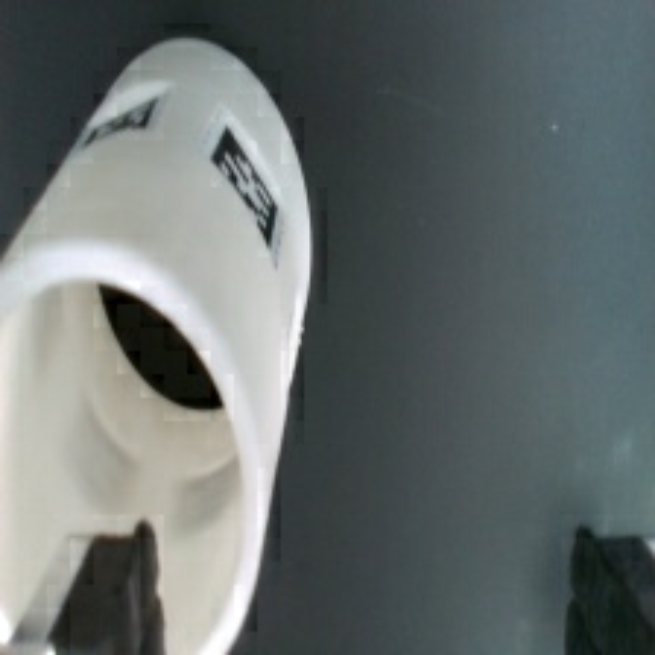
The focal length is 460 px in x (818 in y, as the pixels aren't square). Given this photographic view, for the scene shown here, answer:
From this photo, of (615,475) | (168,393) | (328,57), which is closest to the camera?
(328,57)

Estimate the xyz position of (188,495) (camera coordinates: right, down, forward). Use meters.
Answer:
(-0.048, 0.033, 0.156)

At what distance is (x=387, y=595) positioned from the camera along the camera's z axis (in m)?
0.228

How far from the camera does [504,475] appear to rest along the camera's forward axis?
22.0 cm

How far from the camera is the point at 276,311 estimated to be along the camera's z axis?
119 millimetres

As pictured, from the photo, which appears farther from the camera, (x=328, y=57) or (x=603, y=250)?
(x=603, y=250)

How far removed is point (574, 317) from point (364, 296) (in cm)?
9.5

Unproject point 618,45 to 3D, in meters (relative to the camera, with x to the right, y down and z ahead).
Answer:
(0.113, -0.062, 0.183)

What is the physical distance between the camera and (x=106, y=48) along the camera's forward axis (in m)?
0.168

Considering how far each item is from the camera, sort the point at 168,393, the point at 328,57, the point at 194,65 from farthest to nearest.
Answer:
the point at 168,393 > the point at 328,57 > the point at 194,65

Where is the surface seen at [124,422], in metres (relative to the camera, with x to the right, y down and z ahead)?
(-0.075, 0.020, 0.168)

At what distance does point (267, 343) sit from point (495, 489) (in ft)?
0.498

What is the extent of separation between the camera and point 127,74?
0.513 feet

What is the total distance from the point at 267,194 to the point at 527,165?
0.113 meters

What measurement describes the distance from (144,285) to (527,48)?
0.156 meters

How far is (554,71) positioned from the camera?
0.183 metres

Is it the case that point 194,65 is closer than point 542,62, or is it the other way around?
point 194,65

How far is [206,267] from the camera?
0.095 metres

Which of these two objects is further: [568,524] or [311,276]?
[568,524]

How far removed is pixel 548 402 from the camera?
0.213m

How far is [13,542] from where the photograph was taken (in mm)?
117

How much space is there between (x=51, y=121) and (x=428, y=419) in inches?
6.57

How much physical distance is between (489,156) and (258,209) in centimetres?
10.4
